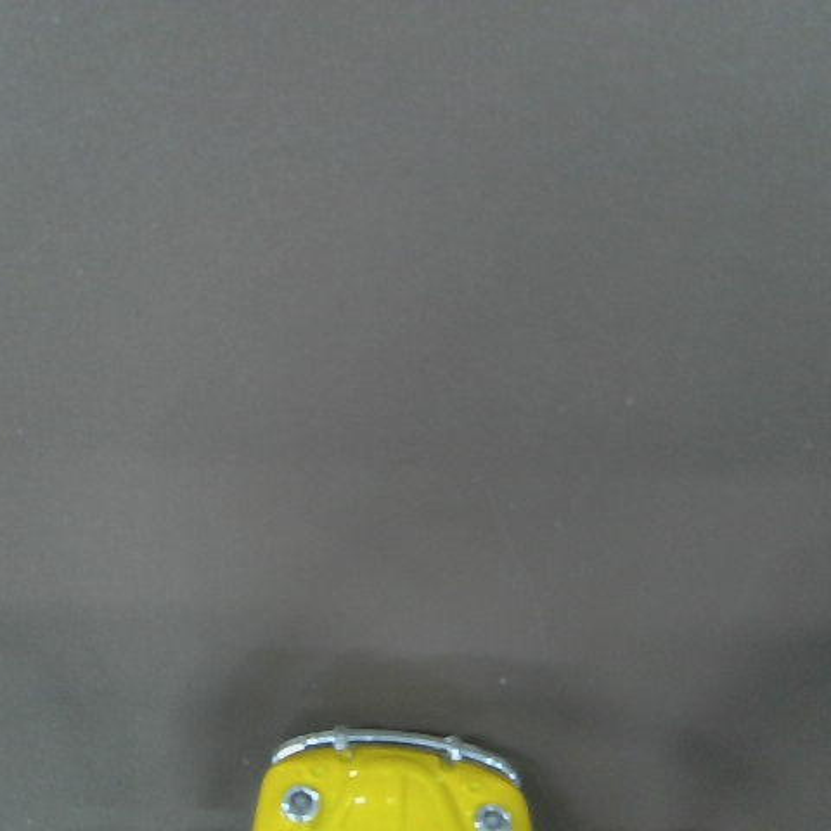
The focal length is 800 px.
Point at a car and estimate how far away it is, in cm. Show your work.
Position in the image: (334, 779)
Endpoints: (264, 779), (520, 779)
Size in pixels = 520 - 264 = 256 px
True size ≈ 4.5 cm
Distance from the camera = focal length * true size / size in pixels = 800 * 4.5 / 256 = 14.1 cm
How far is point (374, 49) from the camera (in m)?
0.128
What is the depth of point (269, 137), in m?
0.131
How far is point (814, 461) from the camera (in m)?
0.138
